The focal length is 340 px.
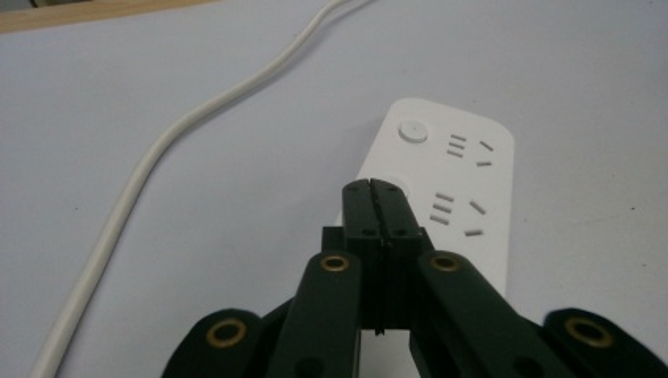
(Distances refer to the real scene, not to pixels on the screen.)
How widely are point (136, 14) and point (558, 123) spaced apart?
0.35 metres

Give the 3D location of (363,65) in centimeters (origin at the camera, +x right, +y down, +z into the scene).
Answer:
(2.3, -9.8, 26.9)

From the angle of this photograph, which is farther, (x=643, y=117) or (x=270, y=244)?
(x=643, y=117)

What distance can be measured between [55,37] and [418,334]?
33.9 centimetres

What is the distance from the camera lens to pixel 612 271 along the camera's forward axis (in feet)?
0.54

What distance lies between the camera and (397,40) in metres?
0.30

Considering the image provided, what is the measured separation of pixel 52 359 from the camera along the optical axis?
11.9cm

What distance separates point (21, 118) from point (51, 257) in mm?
111

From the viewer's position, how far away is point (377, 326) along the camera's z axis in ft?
0.27

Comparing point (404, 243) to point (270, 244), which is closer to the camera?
point (404, 243)

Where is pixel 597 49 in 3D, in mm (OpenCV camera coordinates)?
(244, -130, 314)

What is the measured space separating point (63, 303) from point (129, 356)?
0.127 feet

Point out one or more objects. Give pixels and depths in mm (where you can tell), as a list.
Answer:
- cable (158, 148)
- strip (440, 185): 153 mm

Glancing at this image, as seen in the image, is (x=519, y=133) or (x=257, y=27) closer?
(x=519, y=133)

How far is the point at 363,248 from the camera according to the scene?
0.260 ft

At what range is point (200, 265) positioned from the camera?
0.15m

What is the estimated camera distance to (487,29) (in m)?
0.33

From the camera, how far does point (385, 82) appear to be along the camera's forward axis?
25.6cm
